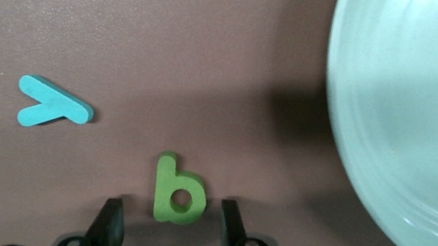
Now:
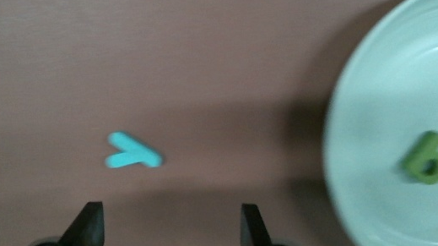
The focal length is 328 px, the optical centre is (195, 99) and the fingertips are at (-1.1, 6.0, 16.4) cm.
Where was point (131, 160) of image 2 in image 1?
[52, 115]
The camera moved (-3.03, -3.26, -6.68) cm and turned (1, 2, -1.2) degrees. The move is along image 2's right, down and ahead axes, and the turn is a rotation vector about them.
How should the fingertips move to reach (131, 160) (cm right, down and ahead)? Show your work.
Same point in image 1: (52, 115)
Lens distortion: small
Without the rotation = (52, 115) rotated by (-1, -2, 1.2) degrees = (38, 118)
Parallax in x = 38 - 131 = -93 px
Pixels from centre = 38 - 195 = -157 px
Depth = (focal length · move right - pixels from centre · move ahead) / parallax = (328 · (-3.03) - (-157) · (-6.68)) / (-93) = (-993.84 - 1048.76) / (-93) = -2042.6 / (-93) = 22.0 cm
Right of the camera = (x - centre x) · depth / focal length = (131 - 195) · 22.0 / 328 = -4.3 cm
Down from the camera = (y - centre y) · depth / focal length = (160 - 99) · 22.0 / 328 = 4.1 cm
From the fingertips = (right, down, depth) - fingertips = (-4.3, 4.1, 22.0) - (-1.1, 6.0, 16.4) = (-3.2, -1.9, 5.6) cm
Between the fingers? no
